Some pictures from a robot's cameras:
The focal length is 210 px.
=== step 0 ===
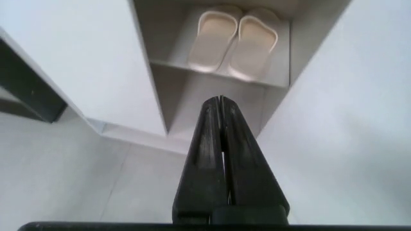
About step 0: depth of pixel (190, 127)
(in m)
0.652
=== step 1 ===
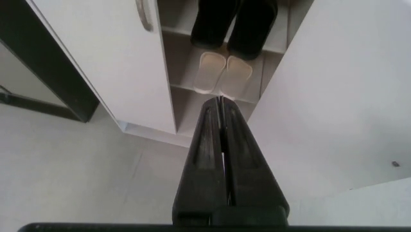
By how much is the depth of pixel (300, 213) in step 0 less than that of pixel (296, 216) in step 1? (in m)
0.166
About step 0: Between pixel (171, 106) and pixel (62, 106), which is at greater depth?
pixel (62, 106)
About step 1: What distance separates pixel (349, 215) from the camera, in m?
0.792
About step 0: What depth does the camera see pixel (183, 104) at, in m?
0.696
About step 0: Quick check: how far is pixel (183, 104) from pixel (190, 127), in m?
0.092
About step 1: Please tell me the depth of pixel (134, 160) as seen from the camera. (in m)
0.939
